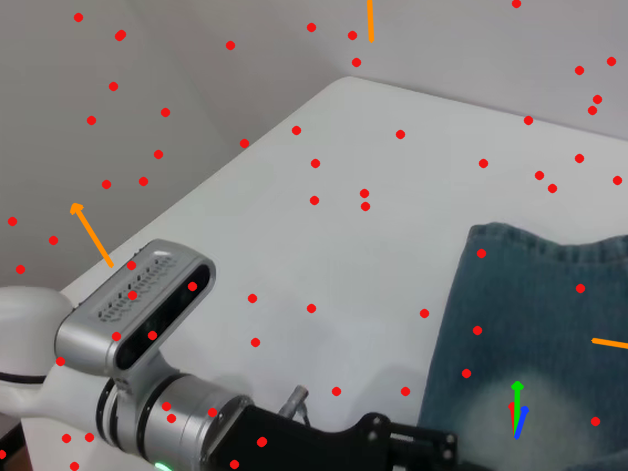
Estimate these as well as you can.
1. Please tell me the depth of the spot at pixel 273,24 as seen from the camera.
98.7 cm
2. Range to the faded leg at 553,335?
48.5 cm
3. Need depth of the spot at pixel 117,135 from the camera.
145.0 cm
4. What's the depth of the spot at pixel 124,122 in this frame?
144.0 cm
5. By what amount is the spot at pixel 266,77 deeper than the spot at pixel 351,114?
27.1 cm
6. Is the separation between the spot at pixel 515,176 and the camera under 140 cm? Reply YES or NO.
YES
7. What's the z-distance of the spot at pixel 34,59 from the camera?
130.8 cm
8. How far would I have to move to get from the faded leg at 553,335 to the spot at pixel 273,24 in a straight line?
67.1 cm
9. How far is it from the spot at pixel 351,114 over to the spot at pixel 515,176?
30.5 cm
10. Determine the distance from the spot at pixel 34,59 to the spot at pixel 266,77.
48.5 cm
